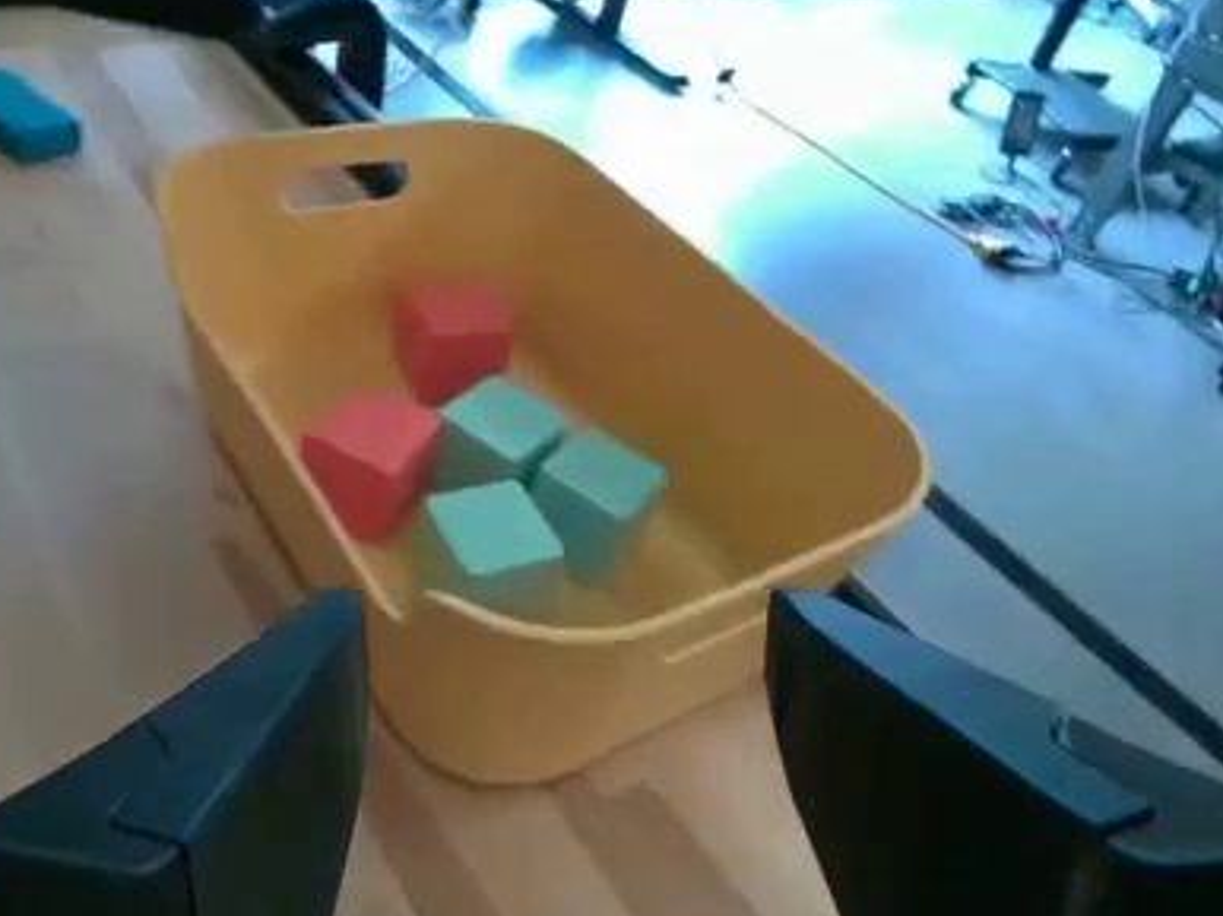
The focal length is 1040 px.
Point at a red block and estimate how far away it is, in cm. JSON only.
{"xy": [451, 318], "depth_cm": 35.0}
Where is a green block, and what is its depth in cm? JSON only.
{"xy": [600, 483], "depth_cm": 29.7}
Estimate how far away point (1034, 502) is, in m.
1.83
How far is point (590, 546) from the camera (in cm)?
29.6
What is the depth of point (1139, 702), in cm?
150.3
